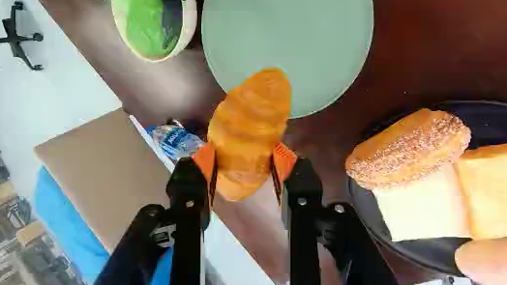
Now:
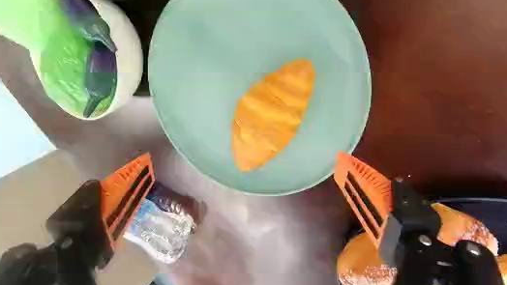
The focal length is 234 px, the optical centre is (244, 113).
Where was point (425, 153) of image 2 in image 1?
[417, 73]
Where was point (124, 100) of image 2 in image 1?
[182, 47]
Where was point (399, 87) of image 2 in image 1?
[397, 20]
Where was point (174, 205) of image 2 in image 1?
hidden
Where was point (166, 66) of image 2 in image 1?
[215, 18]
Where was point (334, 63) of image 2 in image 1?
[346, 4]
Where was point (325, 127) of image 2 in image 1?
[339, 57]
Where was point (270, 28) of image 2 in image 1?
out of view
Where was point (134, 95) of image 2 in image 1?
[188, 46]
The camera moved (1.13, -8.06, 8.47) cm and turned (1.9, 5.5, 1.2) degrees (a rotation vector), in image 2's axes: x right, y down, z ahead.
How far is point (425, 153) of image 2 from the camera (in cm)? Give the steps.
Match in image 1: (417, 73)
Lens distortion: small
Without the rotation = (417, 73) rotated by (-1.9, -5.5, -1.2) degrees = (383, 80)
Parallax in y = 80 − 153 = -73 px
Pixels from centre = 80 − 113 = -33 px
Depth = (focal length × move down − pixels from centre × move ahead) / parallax = (234 × (-8.06) − (-33) × 8.47) / (-73) = (-1886.04 − (-279.51)) / (-73) = -1606.53 / (-73) = 22.0 cm
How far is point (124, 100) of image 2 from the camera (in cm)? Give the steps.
Match in image 1: (182, 47)
Lens distortion: small
Without the rotation = (182, 47) rotated by (-1.9, -5.5, -1.2) degrees = (157, 55)
Parallax in y = 55 − 100 = -45 px
Pixels from centre = 55 − 113 = -58 px
Depth = (focal length × move down − pixels from centre × move ahead) / parallax = (234 × (-8.06) − (-58) × 8.47) / (-45) = (-1886.04 − (-491.26)) / (-45) = -1394.78 / (-45) = 31.0 cm
